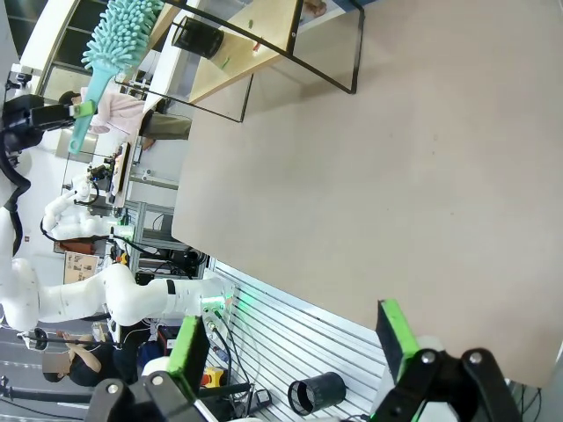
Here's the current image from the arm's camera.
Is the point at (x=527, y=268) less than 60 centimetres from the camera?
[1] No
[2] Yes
[2] Yes
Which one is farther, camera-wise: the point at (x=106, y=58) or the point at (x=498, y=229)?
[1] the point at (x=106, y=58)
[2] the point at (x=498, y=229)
[1] the point at (x=106, y=58)
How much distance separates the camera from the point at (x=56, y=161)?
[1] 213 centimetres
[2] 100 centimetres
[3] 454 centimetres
[3] 454 centimetres
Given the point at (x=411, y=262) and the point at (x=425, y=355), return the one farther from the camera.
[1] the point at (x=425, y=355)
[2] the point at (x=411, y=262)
[2] the point at (x=411, y=262)
